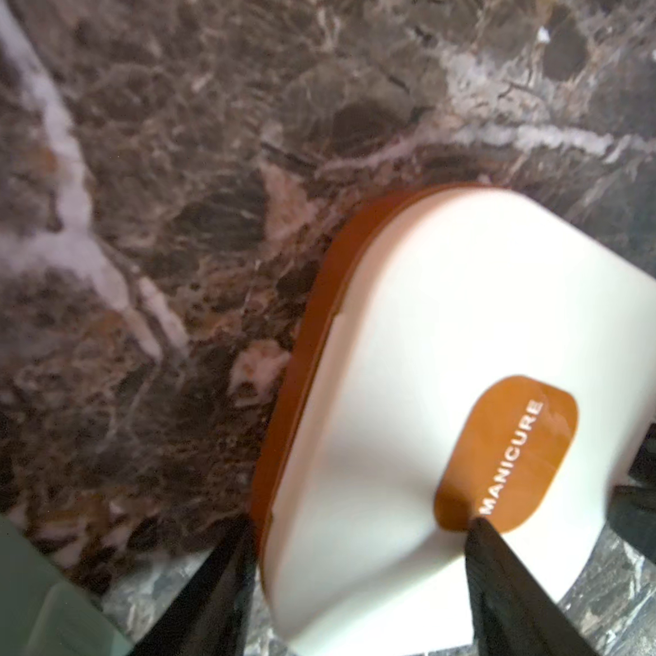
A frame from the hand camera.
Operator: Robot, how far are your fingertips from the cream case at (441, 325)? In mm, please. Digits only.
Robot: 58
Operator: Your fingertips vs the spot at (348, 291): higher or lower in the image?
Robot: lower
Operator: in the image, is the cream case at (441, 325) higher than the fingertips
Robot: yes
